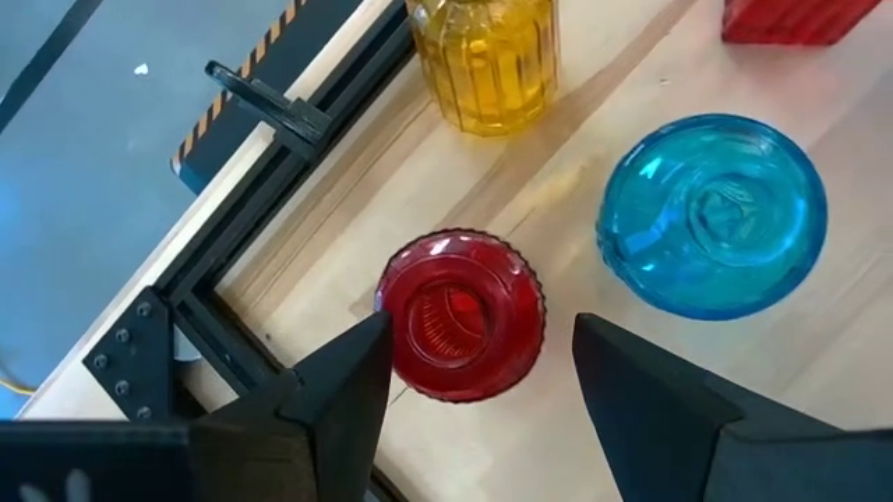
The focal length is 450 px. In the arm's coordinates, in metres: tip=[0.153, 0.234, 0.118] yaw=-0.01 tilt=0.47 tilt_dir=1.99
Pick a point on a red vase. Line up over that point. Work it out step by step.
Red vase: pixel (461, 314)
Where the gripper would land: (491, 333)
Error right in the picture ≈ -0.007 m
Error up in the picture ≈ 0.005 m
Picture right, in the arm's axes = (cos(yaw), sin(yaw)) = (cos(-0.01), sin(-0.01)) = (1.000, -0.010)
Picture up, in the arm's axes = (-sin(yaw), cos(yaw)) = (0.010, 1.000)
Move = error right × picture right + error up × picture up = -0.007 × (1.000, -0.010) + 0.005 × (0.010, 1.000) = (-0.007, 0.005) m
New position = tip + move = (0.153, 0.234) + (-0.007, 0.005) = (0.146, 0.239) m
Distance to move = √((-0.007)² + 0.005²) = 0.009 m
Lined up to begin with (within 0.02 m)? 0.009 < 0.02, so yes
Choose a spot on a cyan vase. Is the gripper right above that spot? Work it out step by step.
Cyan vase: pixel (712, 211)
Where the gripper would land: (491, 333)
Error right in the picture ≈ 0.064 m
Error up in the picture ≈ 0.035 m
Picture right, in the arm's axes = (cos(yaw), sin(yaw)) = (cos(-0.01), sin(-0.01)) = (1.000, -0.010)
Picture up, in the arm's axes = (-sin(yaw), cos(yaw)) = (0.010, 1.000)
Move = error right × picture right + error up × picture up = 0.064 × (1.000, -0.010) + 0.035 × (0.010, 1.000) = (0.064, 0.034) m
New position = tip + move = (0.153, 0.234) + (0.064, 0.034) = (0.217, 0.268) m
Distance to move = √(0.064² + 0.034²) = 0.072 m
Lined up (within 0.02 m)? 0.072 ≥ 0.02, so no
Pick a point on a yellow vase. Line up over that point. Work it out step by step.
Yellow vase: pixel (486, 59)
Where the gripper would land: (491, 333)
Error right in the picture ≈ -0.007 m
Error up in the picture ≈ 0.094 m
Picture right, in the arm's axes = (cos(yaw), sin(yaw)) = (cos(-0.01), sin(-0.01)) = (1.000, -0.010)
Picture up, in the arm's axes = (-sin(yaw), cos(yaw)) = (0.010, 1.000)
Move = error right × picture right + error up × picture up = -0.007 × (1.000, -0.010) + 0.094 × (0.010, 1.000) = (-0.006, 0.094) m
New position = tip + move = (0.153, 0.234) + (-0.006, 0.094) = (0.147, 0.328) m
Distance to move = √((-0.006)² + 0.094²) = 0.094 m
Lined up to begin with (within 0.02 m)? 0.094 ≥ 0.02, so no
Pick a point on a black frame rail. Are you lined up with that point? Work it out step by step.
Black frame rail: pixel (260, 204)
Where the gripper would land: (491, 333)
Error right in the picture ≈ -0.141 m
Error up in the picture ≈ 0.059 m
Picture right, in the arm's axes = (cos(yaw), sin(yaw)) = (cos(-0.01), sin(-0.01)) = (1.000, -0.010)
Picture up, in the arm's axes = (-sin(yaw), cos(yaw)) = (0.010, 1.000)
Move = error right × picture right + error up × picture up = -0.141 × (1.000, -0.010) + 0.059 × (0.010, 1.000) = (-0.140, 0.060) m
New position = tip + move = (0.153, 0.234) + (-0.140, 0.060) = (0.013, 0.294) m
Distance to move = √((-0.140)² + 0.060²) = 0.152 m
Lined up (within 0.02 m)? 0.152 ≥ 0.02, so no
